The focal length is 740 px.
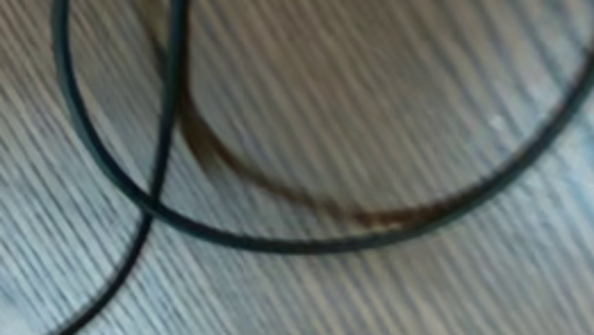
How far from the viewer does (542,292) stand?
0.565ft

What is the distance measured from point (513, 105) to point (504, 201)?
22 mm

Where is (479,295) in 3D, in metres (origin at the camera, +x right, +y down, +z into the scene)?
(0.042, 0.029, 0.174)

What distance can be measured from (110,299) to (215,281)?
1.12 inches

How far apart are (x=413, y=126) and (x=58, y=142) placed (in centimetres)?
8.4

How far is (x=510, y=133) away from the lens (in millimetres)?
164

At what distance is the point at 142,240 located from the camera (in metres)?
0.180

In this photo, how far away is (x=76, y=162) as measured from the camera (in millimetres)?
177

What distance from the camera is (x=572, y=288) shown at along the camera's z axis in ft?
0.562

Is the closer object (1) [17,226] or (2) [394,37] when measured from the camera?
(2) [394,37]

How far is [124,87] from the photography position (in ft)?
0.560

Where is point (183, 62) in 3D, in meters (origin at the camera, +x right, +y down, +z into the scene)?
(-0.026, -0.024, 0.167)

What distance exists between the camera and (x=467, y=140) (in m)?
0.165

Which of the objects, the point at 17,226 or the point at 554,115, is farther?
the point at 17,226

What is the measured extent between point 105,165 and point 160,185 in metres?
0.014

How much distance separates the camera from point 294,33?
0.163 meters

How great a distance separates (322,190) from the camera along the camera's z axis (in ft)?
0.563

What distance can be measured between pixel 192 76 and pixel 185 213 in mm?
33

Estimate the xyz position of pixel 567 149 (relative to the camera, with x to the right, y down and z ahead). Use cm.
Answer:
(5.8, -0.4, 16.3)

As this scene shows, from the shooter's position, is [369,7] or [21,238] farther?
[21,238]

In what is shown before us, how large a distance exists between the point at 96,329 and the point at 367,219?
0.076 m
